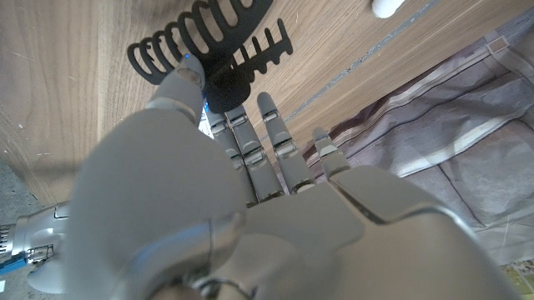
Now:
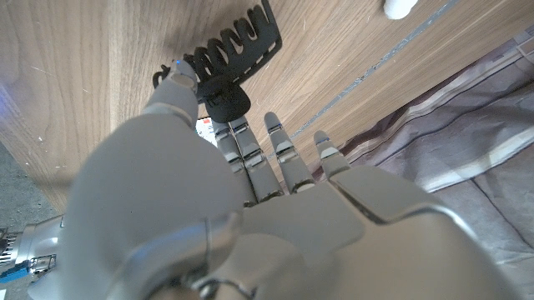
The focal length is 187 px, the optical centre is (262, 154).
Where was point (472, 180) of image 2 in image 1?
[438, 166]
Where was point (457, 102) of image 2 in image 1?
[432, 95]
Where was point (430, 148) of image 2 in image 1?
[406, 137]
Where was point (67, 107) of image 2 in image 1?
[51, 94]
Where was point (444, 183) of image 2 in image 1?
[415, 169]
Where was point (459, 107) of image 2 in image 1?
[433, 99]
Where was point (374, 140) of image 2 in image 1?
[356, 128]
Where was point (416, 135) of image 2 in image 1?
[394, 124]
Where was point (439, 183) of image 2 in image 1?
[411, 169]
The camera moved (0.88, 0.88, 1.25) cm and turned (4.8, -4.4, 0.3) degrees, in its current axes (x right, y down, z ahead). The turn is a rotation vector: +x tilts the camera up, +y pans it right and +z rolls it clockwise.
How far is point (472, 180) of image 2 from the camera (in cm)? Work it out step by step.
In image 1: (438, 166)
Lens distortion: small
Corrected for the turn = (438, 166) rotated by (-4.8, 4.4, -0.3) degrees = (469, 182)
Shift in x = 469 - 472 = -3 px, too small to triangulate
Depth by eye ≈ 41.5 cm
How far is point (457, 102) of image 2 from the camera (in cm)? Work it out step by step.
In image 1: (432, 95)
Lens distortion: small
Corrected for the turn = (432, 95) rotated by (-4.8, 4.4, -0.3) degrees = (455, 107)
Shift in y = 107 - 102 = 5 px, too small to triangulate
Depth by eye ≈ 44.5 cm
